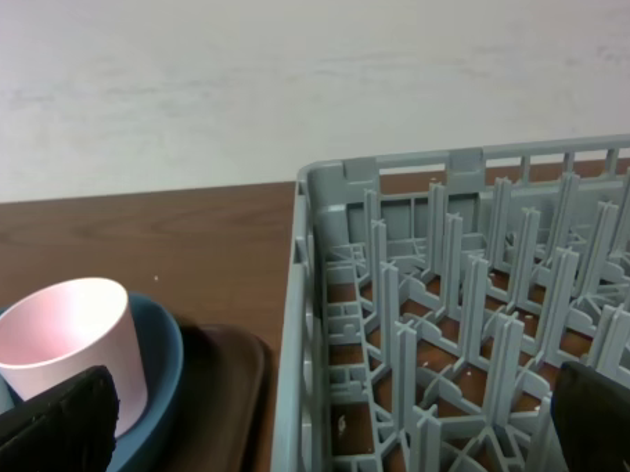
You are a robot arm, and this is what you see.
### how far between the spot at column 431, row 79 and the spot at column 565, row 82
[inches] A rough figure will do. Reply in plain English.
The direct distance between the spot at column 431, row 79 and the spot at column 565, row 82 works out to 6 inches.

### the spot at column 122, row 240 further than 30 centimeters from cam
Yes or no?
yes

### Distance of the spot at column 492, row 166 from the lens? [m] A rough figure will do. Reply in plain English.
The camera is separated from the spot at column 492, row 166 by 0.42 meters.

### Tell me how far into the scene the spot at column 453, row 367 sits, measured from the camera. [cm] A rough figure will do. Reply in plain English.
In this image, the depth of the spot at column 453, row 367 is roughly 29 centimeters.

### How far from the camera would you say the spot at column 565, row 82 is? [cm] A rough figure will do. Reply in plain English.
The spot at column 565, row 82 lies at roughly 54 centimeters from the camera.

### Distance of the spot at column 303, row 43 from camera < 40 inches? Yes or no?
yes

